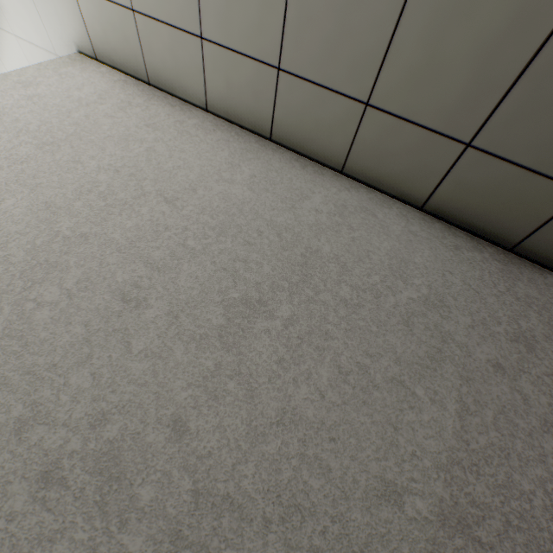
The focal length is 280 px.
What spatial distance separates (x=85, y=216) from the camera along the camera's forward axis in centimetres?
125

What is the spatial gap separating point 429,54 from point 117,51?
1986 mm

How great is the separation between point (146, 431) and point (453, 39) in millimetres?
1745

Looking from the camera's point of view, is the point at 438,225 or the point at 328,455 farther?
the point at 438,225

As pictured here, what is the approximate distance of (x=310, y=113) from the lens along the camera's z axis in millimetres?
1517

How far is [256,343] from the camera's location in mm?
1026

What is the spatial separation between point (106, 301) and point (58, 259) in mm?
297

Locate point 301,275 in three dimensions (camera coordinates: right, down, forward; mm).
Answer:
(113, -6, 1225)

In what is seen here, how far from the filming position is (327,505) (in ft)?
2.59

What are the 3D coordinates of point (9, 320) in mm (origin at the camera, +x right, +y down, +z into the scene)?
(-923, 151, 957)

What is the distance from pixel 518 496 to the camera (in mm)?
866

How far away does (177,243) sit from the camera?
4.04 ft

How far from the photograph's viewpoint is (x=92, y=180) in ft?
4.51

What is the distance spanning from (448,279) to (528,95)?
76cm

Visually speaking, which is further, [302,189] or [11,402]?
[302,189]

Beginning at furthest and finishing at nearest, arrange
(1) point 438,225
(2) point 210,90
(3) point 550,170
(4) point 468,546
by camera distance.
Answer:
(2) point 210,90 → (1) point 438,225 → (3) point 550,170 → (4) point 468,546

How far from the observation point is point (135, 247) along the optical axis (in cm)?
119

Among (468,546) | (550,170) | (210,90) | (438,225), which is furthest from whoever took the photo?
(210,90)

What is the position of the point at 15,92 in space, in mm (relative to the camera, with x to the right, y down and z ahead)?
(-1607, -1138, 1705)

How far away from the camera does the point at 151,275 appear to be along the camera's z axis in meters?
1.13

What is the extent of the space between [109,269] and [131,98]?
4.54 feet

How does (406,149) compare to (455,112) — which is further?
(406,149)

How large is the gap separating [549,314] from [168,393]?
1678mm
